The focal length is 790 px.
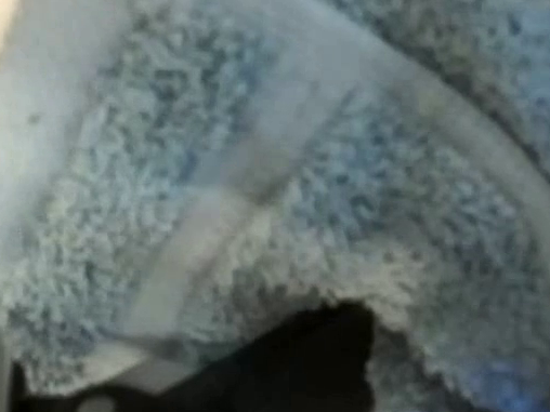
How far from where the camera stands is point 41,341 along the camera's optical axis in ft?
0.446

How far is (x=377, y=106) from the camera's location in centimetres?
11.3

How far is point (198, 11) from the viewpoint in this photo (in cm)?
11.2

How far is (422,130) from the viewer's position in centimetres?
11.3

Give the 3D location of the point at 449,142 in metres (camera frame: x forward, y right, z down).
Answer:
(0.113, 0.025, -0.009)

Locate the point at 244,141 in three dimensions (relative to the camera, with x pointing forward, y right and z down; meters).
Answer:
(0.120, -0.004, -0.010)

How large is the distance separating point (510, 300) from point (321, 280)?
0.029 metres

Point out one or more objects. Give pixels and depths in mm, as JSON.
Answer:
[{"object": "towel", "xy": [393, 125], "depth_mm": 114}]

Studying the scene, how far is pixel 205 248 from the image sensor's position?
12.7 centimetres

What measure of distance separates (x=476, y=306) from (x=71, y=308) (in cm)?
6.4

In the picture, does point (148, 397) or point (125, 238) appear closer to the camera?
point (148, 397)

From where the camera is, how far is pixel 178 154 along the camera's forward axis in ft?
0.399

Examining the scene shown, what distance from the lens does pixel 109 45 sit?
118 mm

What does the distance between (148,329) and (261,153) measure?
0.035 meters

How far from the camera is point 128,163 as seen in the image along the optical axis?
123mm

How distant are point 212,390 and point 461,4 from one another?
61 mm

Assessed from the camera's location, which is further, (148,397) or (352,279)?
(352,279)
